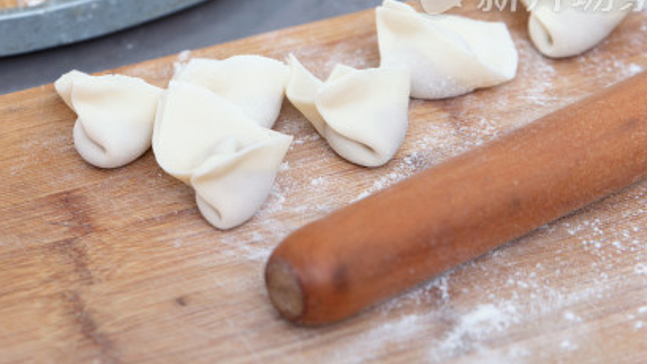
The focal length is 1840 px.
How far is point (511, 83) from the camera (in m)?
0.577
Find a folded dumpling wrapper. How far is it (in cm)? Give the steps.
Position in the image: (217, 152)
Edges: (165, 92), (260, 208)
Span in the image = √((260 − 165)² + (208 − 92)²) = 150 px
Physical span ≈ 4.3 cm
Depth = focal length × physical span / span in the image = 1840 × 4.3 / 150 = 52.7 cm
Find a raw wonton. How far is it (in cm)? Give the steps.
Position in the image: (443, 49)
Edges: (375, 30), (514, 68)
Span in the image = √((514 − 375)² + (68 − 30)²) = 144 px
Physical span ≈ 4.4 cm
Depth = focal length × physical span / span in the image = 1840 × 4.4 / 144 = 56.2 cm
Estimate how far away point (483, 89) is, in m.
0.574
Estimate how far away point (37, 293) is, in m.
0.516
